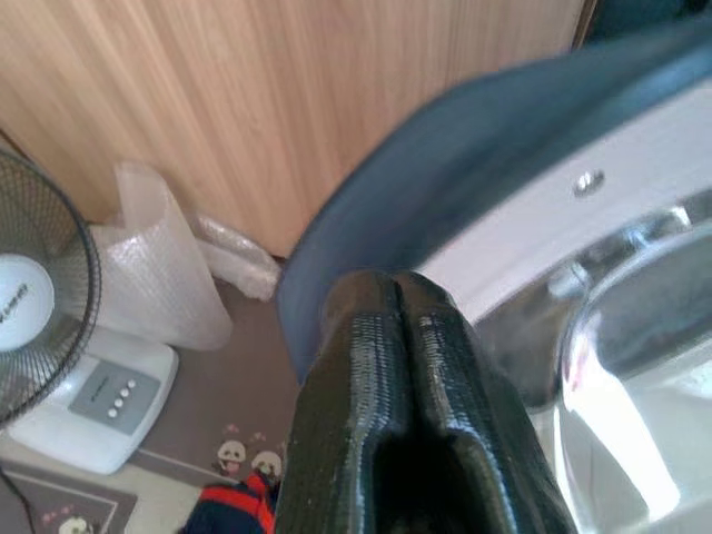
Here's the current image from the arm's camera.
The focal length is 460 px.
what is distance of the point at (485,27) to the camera 444 millimeters
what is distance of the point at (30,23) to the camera 604 millimeters
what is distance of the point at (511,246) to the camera 167 millimeters
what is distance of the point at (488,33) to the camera 449 millimeters
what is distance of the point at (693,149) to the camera 151 millimeters
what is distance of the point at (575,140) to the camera 146 millimeters
